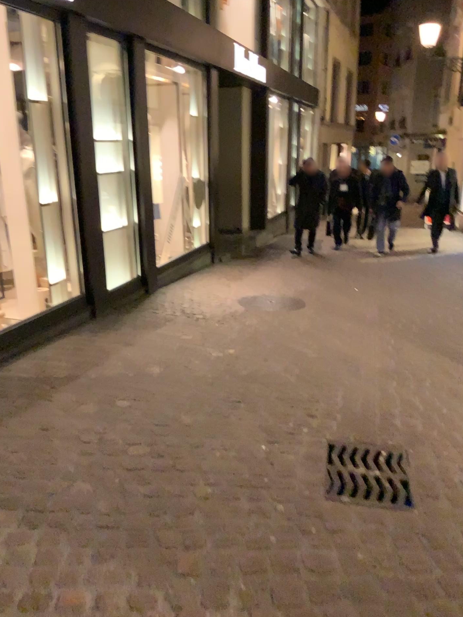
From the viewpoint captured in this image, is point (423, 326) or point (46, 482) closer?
point (46, 482)

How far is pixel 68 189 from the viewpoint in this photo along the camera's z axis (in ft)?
14.4

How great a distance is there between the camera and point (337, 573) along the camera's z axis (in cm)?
177

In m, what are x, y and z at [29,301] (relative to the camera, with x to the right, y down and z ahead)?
(-1.61, -0.05, 4.14)

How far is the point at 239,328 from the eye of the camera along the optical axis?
4.44 meters

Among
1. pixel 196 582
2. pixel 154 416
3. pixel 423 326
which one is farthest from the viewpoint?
pixel 423 326

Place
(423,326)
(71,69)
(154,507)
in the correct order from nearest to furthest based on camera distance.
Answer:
(154,507) → (71,69) → (423,326)

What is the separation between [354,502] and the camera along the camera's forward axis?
2.19 m

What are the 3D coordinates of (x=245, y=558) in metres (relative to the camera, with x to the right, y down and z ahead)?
(0.05, 0.88, 1.83)

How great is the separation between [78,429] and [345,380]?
5.62ft

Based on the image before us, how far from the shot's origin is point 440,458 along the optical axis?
2529 mm

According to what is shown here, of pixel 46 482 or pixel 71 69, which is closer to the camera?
pixel 46 482

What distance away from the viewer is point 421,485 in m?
2.32

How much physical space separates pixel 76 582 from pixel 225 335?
2.67 meters

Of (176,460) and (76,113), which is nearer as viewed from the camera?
(176,460)

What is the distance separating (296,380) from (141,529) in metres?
1.67

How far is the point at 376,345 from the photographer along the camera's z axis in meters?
4.12

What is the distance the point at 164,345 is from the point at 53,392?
3.42ft

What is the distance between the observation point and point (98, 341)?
4.05m

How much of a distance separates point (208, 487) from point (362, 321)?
292cm

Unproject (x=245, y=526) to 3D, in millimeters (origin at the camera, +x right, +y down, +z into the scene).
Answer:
(51, 837, 1998)

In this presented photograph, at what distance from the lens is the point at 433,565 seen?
5.95ft

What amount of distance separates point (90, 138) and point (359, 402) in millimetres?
3071
